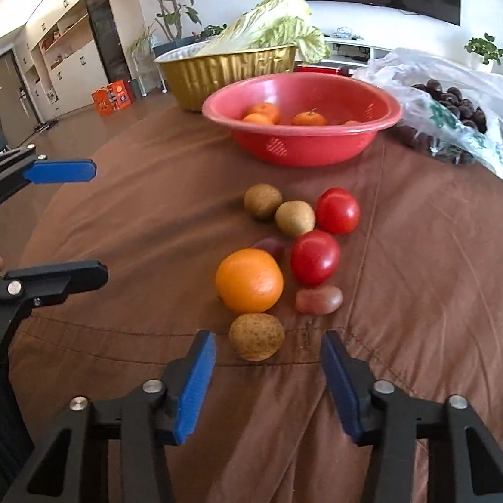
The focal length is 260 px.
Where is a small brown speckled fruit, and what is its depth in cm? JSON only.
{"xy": [257, 335], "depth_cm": 12.1}
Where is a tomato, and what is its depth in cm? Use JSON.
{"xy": [316, 251], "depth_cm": 14.1}
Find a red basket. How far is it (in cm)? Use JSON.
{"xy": [340, 98], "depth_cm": 26.0}
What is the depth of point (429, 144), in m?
0.220
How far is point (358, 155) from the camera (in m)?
0.235
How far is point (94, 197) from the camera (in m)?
0.246
